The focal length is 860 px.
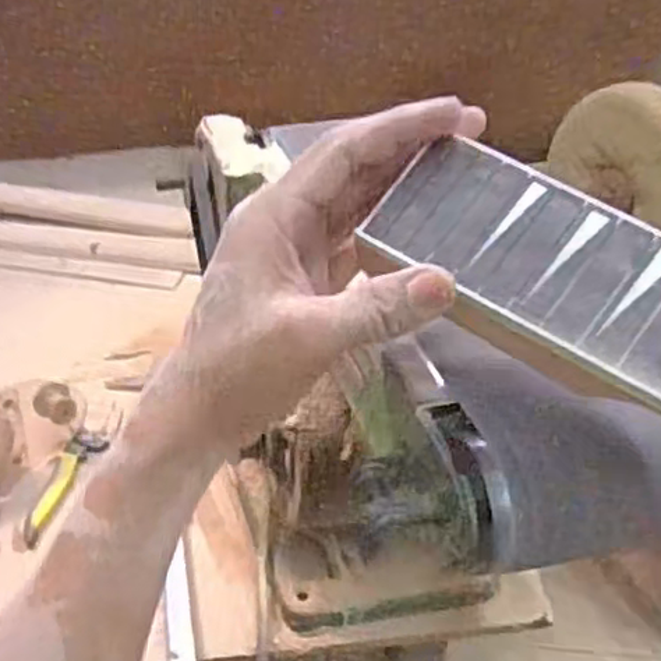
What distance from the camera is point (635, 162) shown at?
104.0cm

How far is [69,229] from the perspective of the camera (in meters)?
1.008

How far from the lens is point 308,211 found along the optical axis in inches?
13.63

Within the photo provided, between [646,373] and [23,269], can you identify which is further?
[23,269]

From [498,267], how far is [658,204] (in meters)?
0.753

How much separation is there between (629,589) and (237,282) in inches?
54.20

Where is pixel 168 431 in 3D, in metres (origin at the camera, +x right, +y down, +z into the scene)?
(-0.064, 0.039, 0.321)

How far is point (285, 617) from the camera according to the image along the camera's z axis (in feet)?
1.932

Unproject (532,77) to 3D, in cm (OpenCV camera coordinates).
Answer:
(28.8, -37.4, 138.9)

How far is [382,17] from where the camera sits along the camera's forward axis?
1286mm

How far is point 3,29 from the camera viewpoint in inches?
42.36

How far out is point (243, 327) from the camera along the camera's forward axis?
1.038ft

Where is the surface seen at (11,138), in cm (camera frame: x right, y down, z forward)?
(-44.4, -26.3, 115.1)

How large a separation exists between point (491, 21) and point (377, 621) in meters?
0.994

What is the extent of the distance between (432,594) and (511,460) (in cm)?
29.6

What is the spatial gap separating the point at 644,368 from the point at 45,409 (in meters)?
0.521

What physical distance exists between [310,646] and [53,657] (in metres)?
0.321

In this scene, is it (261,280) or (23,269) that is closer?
(261,280)

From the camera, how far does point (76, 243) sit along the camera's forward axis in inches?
38.79

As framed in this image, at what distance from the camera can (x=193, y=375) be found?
32.1 cm
